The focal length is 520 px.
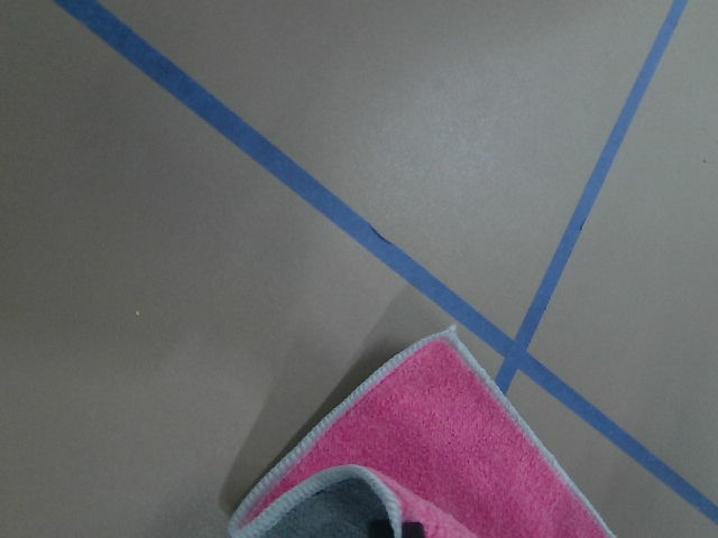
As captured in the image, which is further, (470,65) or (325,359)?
(470,65)

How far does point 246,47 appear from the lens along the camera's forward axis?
0.692ft

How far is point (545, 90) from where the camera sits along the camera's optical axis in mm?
280

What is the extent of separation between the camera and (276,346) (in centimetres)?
21.4

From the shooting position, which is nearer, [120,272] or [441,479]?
[120,272]

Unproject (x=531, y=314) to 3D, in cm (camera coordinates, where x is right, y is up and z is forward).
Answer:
(9.0, -2.3, 27.2)

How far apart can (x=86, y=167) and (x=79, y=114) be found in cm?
1.9

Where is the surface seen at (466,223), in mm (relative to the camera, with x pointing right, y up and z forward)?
(53, 23, 256)

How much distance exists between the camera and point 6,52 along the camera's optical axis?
6.91 inches

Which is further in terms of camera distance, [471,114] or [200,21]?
[471,114]

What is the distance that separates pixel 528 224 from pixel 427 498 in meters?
0.145

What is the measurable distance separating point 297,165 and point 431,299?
88 millimetres

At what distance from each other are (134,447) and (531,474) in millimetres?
191

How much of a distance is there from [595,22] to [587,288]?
0.501ft

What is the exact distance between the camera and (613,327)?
0.299 m

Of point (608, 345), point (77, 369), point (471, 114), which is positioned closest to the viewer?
point (77, 369)

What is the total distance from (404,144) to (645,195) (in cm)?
16.8

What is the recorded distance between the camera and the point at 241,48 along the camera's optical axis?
0.689 ft

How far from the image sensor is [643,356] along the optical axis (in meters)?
0.310

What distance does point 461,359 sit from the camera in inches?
9.42

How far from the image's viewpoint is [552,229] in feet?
0.919

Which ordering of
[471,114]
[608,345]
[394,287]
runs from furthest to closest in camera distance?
[608,345] → [471,114] → [394,287]

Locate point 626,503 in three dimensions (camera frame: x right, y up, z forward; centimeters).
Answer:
(15.6, -13.6, 30.2)
